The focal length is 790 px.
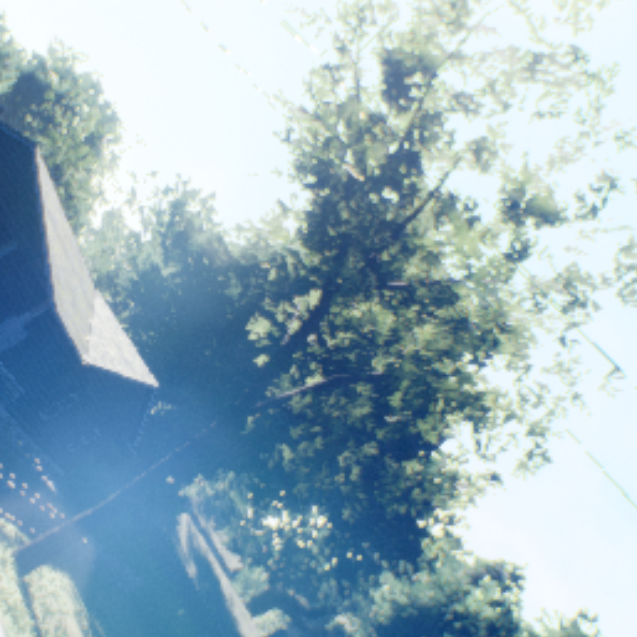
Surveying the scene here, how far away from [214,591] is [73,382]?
105 ft

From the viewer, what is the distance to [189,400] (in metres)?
47.1

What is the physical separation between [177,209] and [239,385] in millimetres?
11566

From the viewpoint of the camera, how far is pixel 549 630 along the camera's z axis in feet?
218

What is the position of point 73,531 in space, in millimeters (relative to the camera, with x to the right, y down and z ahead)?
(-6660, 5769, 20200)

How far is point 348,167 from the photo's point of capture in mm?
25164

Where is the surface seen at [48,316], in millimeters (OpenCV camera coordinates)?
(-10255, -88, 28425)

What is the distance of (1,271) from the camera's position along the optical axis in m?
29.0

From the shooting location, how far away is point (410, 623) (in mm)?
61383

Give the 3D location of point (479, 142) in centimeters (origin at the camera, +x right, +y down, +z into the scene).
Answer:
(353, -414, 2057)

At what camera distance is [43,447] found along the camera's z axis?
105 ft

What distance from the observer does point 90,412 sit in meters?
32.1

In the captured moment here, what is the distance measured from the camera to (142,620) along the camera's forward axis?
4330 centimetres

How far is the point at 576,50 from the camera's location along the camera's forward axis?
19.0 m
